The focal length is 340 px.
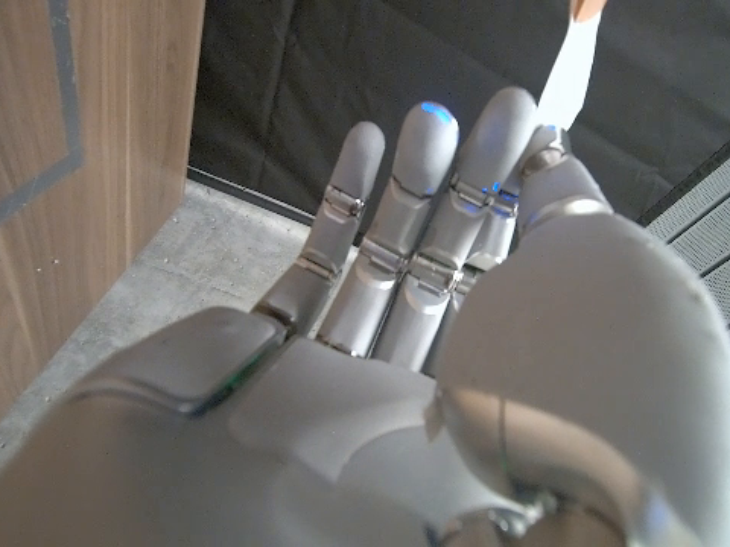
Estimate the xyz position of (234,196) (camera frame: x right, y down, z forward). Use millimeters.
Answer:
(-249, -139, 721)

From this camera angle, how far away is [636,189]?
0.601 metres

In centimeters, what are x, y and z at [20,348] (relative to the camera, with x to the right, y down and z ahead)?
(-34.0, 7.1, 39.5)

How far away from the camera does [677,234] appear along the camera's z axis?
1122 millimetres

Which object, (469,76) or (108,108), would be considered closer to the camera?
(108,108)

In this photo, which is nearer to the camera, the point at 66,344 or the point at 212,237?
the point at 66,344

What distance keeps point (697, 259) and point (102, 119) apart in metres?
1.562

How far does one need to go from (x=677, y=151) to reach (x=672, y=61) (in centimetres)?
15.6

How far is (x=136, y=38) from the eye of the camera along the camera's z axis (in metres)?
0.382

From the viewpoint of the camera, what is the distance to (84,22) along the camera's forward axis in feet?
1.025

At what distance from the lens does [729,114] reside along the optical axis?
19.40 inches

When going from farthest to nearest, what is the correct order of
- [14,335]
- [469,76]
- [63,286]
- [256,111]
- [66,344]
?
[256,111] → [469,76] → [66,344] → [63,286] → [14,335]

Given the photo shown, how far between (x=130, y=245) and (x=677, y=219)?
1.651 metres

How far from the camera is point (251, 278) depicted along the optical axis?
2.107ft

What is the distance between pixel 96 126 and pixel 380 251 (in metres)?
0.389

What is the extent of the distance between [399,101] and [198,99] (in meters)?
0.332

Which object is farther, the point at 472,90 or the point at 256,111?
the point at 256,111

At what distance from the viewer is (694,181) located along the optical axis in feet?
1.859

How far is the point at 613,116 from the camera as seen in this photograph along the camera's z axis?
0.526 meters

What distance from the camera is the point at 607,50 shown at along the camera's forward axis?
0.473 m

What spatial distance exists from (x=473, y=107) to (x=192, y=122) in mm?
483

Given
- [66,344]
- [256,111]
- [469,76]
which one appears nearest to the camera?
[66,344]

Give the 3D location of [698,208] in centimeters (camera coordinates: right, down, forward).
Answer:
(122.5, -22.2, 107.7)
